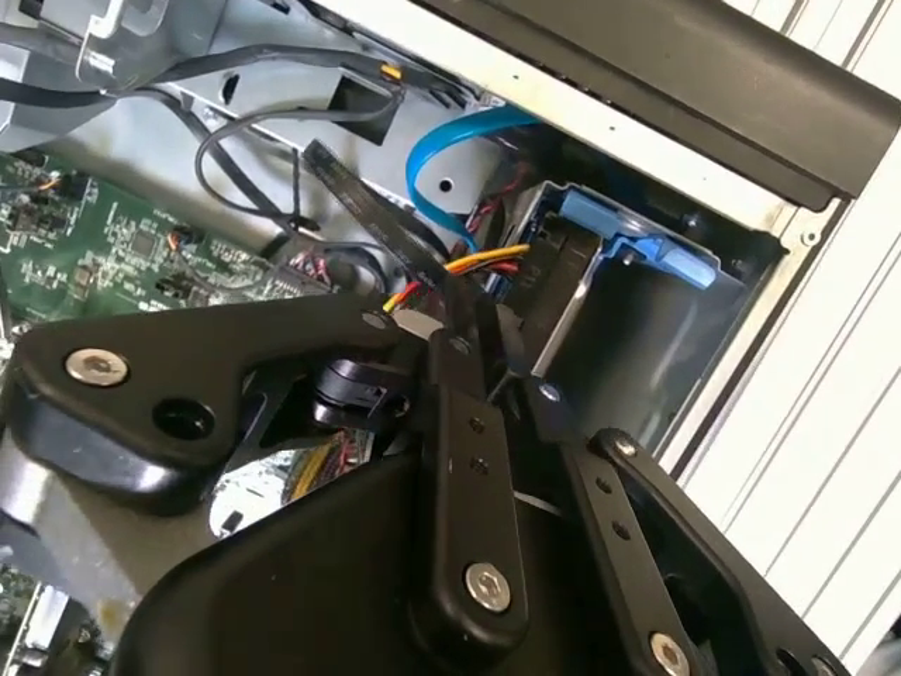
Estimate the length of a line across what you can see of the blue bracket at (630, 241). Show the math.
Physical size ≈ 4.9 cm
Opposite edges: (560, 209), (714, 279)
Size in the image = √((714 − 560)² + (279 − 209)²) = 169 px
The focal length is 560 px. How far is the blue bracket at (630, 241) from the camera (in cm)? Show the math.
Distance = focal length × physical size / size in the image = 560 × 4.9 / 169 = 16.2 cm
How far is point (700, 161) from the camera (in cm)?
14.7
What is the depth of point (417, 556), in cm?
6.9
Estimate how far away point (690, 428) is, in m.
0.163
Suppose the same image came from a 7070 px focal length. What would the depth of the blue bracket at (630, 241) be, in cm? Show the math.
Distance = focal length × physical size / size in the image = 7070 × 4.9 / 169 = 205.0 cm
